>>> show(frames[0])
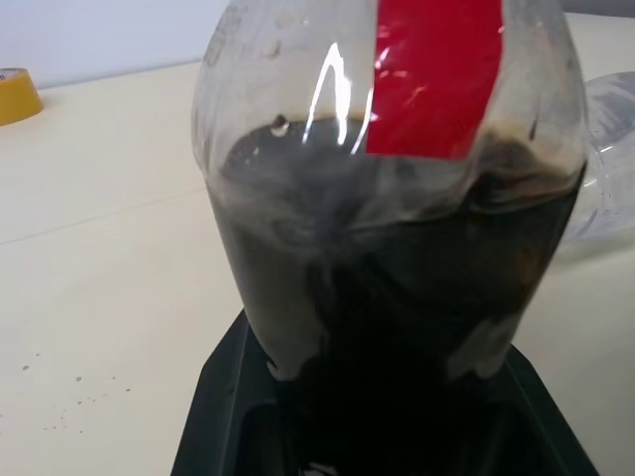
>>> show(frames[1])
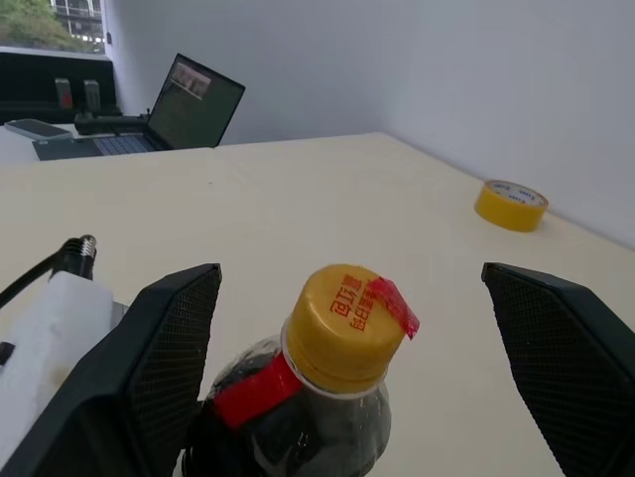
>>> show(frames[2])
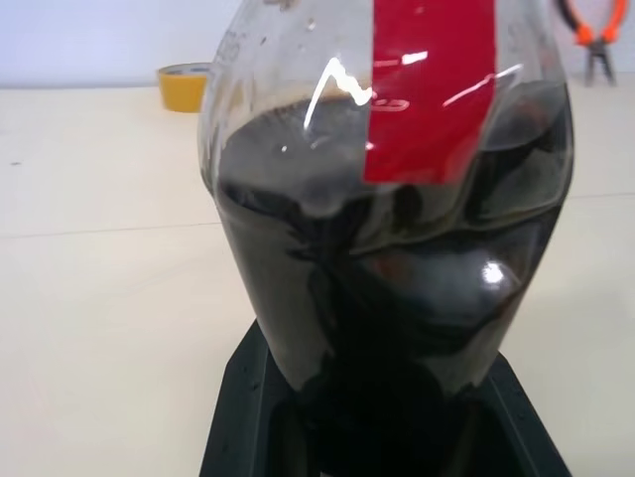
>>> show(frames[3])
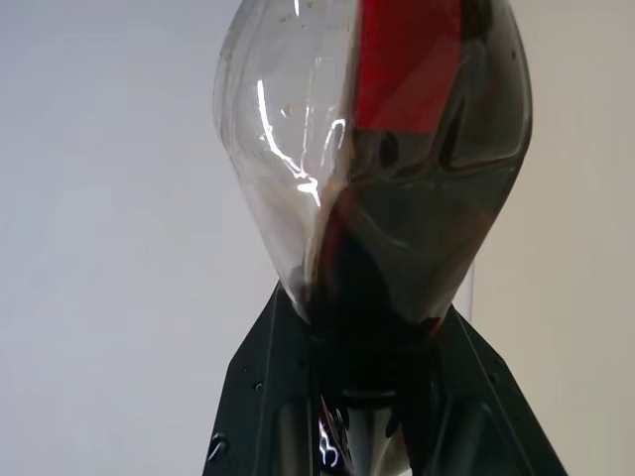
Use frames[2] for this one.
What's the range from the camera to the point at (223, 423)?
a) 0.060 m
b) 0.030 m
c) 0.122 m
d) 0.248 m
a)

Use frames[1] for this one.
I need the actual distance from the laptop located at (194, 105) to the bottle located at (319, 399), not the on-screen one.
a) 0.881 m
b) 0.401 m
a)

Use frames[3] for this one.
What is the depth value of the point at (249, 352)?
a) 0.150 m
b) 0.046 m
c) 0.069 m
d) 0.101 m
c)

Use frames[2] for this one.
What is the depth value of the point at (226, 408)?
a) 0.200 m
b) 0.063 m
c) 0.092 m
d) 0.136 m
b)

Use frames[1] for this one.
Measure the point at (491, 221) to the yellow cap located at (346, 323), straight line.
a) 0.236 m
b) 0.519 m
b)

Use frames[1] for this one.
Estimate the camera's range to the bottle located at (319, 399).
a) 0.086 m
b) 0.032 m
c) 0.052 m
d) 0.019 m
a)

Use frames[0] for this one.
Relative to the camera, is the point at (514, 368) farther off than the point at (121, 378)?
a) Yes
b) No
b)

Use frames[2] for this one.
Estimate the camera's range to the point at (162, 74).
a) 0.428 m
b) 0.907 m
a)

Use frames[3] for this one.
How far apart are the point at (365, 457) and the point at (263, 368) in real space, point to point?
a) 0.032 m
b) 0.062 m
a)

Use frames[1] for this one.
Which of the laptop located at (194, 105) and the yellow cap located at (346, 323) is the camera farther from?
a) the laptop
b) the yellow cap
a)

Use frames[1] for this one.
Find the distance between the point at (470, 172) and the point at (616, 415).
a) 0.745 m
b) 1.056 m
a)

